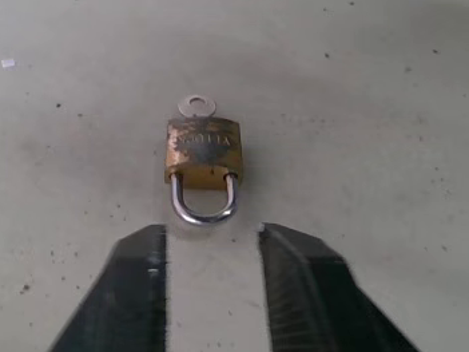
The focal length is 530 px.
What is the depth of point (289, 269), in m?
0.081
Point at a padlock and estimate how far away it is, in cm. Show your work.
Pixel: (203, 145)
Edge pixels: (166, 169), (242, 169)
Apparent size = 242 - 166 = 76 px
True size ≈ 2.3 cm
Depth = focal length · true size / apparent size = 530 · 2.3 / 76 = 16.0 cm
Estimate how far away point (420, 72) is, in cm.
20.5
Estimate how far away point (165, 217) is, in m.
0.156
